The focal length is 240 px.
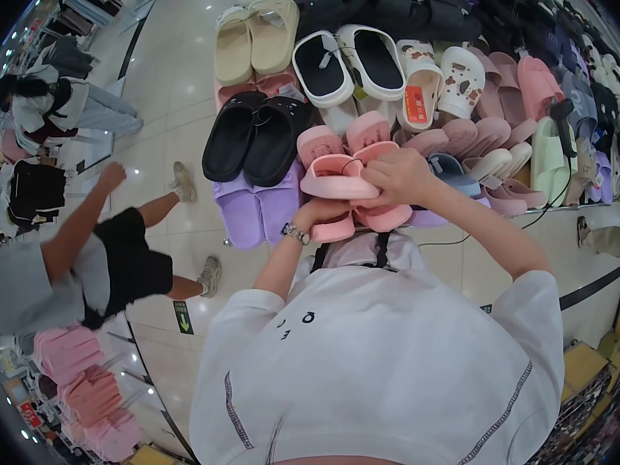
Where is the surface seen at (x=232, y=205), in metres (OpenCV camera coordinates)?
(-0.171, -0.059, 0.506)

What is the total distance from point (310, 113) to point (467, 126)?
1.095 feet

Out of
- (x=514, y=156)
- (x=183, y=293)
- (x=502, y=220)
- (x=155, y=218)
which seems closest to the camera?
(x=502, y=220)

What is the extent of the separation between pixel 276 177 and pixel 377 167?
0.21 meters

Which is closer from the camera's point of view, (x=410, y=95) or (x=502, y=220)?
(x=502, y=220)

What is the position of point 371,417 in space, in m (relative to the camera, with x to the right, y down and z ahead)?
(0.043, 0.132, 0.127)

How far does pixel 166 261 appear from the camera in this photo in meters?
0.96

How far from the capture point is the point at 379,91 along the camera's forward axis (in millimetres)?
378

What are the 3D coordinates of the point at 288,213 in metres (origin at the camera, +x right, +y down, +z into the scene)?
(-0.046, -0.040, 0.507)

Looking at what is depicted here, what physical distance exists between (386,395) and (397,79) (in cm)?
49.1

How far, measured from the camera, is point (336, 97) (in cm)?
38.1

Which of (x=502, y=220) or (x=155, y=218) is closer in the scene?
(x=502, y=220)

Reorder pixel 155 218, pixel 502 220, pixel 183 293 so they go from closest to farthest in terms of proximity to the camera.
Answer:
pixel 502 220, pixel 155 218, pixel 183 293

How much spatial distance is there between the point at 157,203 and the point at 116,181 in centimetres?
54.7

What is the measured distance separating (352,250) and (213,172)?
30.7cm

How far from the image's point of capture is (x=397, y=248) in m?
0.45

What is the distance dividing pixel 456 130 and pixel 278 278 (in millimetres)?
440

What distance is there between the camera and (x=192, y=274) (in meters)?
1.36

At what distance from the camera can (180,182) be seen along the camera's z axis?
1329mm

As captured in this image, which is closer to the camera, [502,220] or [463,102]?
[502,220]

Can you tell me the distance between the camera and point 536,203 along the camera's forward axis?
41.3 cm

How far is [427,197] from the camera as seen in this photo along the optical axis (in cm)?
30.6

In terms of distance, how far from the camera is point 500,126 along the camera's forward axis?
0.34 meters
